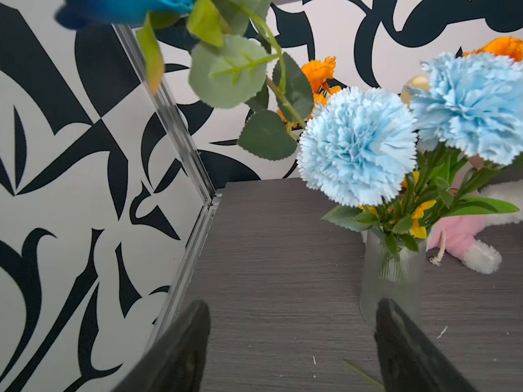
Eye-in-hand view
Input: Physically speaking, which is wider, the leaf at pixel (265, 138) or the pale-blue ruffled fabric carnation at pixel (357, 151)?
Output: the pale-blue ruffled fabric carnation
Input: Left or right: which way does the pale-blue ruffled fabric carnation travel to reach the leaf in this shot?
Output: left
